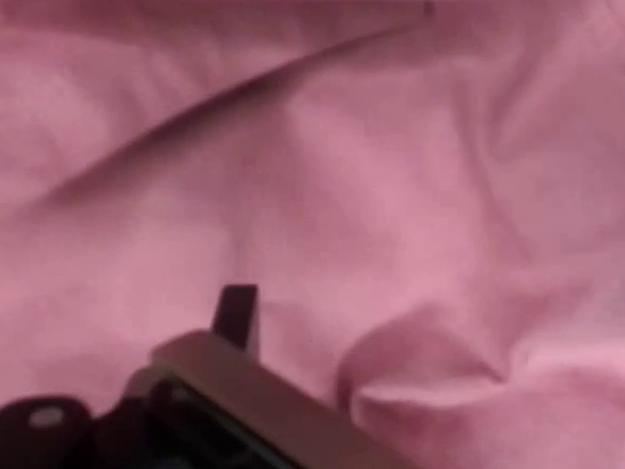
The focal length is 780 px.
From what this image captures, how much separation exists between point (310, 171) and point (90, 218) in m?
0.052

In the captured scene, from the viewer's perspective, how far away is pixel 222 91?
0.560 feet

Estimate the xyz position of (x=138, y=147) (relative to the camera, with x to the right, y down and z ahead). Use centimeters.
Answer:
(-3.9, -1.9, 17.5)

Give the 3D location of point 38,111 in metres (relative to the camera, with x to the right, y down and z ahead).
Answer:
(-0.057, -0.026, 0.163)

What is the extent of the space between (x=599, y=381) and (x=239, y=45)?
11.8 centimetres

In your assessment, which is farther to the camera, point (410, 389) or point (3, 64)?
point (410, 389)

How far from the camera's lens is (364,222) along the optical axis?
180 millimetres

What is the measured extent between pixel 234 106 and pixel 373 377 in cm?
7.4

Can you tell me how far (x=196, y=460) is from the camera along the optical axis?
0.340ft

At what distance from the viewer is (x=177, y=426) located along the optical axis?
4.19 inches

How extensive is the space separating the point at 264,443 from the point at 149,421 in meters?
0.025

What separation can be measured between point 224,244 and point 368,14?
61 millimetres

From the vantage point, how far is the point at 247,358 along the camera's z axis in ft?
0.381

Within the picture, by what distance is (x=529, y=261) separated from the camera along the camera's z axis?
0.183 meters

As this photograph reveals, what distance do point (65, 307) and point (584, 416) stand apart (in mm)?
130

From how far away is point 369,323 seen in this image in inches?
7.39

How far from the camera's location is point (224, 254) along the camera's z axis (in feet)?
0.597

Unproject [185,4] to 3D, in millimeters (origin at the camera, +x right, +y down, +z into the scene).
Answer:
(-27, -48, 163)

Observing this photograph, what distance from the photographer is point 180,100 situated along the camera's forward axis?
166mm
